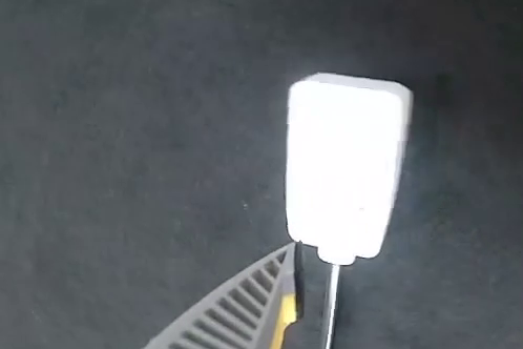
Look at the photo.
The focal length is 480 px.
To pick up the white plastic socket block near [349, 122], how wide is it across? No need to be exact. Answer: 3 cm.
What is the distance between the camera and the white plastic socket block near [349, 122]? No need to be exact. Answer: 13 cm.
